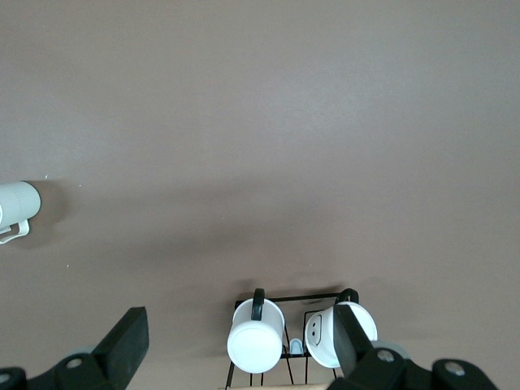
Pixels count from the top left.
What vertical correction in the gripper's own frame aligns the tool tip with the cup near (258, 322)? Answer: You'd move 0.180m down.
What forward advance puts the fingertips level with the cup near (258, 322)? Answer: Around 0.317m to go.
